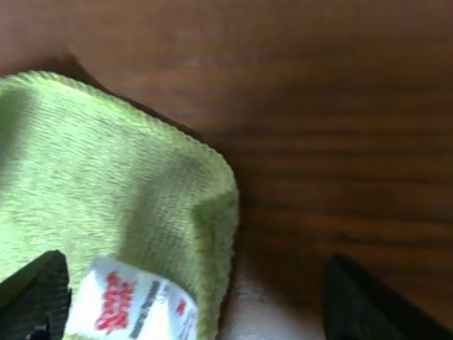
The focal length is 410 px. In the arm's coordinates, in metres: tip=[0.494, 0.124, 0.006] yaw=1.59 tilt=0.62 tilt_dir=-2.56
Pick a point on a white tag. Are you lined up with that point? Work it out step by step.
White tag: at (135, 311)
Where the gripper would land if lowered straight down: (204, 276)
Error right in the picture ≈ -0.017 m
Error up in the picture ≈ -0.010 m
Picture right, in the arm's axes = (cos(yaw), sin(yaw)) = (cos(1.59), sin(1.59)) = (-0.019, 1.000)
Picture up, in the arm's axes = (-sin(yaw), cos(yaw)) = (-1.000, -0.019)
Move = error right * picture right + error up * picture up = -0.017 * (-0.019, 1.000) + (-0.010) * (-1.000, -0.019) = (0.010, -0.017) m
Target = tip + move = (0.494, 0.124) + (0.010, -0.017) = (0.504, 0.107) m
Length of the move = sqrt(0.010^2 + (-0.017)^2) = 0.01972 m
Lined up (within 0.02 m)? 0.01972 < 0.02, so yes
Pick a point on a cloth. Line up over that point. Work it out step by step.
Cloth: at (29, 168)
Where the gripper would land if lowered straight down: (204, 276)
Error right in the picture ≈ -0.059 m
Error up in the picture ≈ 0.027 m
Picture right, in the arm's axes = (cos(yaw), sin(yaw)) = (cos(1.59), sin(1.59)) = (-0.019, 1.000)
Picture up, in the arm's axes = (-sin(yaw), cos(yaw)) = (-1.000, -0.019)
Move = error right * picture right + error up * picture up = -0.059 * (-0.019, 1.000) + 0.027 * (-1.000, -0.019) = (-0.026, -0.060) m
Target = tip + move = (0.494, 0.124) + (-0.026, -0.060) = (0.468, 0.064) m
Length of the move = sqrt((-0.026)^2 + (-0.060)^2) = 0.065 m
Lined up before moving (within 0.02 m)? 0.065 >= 0.02, so no
